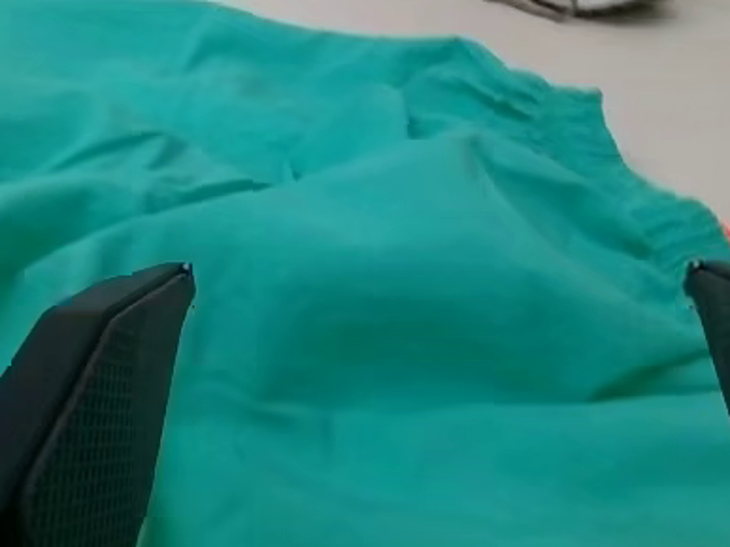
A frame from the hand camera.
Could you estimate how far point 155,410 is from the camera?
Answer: 3.5 inches
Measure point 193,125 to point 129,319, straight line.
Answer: 9.2 inches
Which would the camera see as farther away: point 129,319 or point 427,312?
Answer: point 427,312
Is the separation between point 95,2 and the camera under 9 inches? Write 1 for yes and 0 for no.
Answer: 0
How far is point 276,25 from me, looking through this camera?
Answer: 14.5 inches
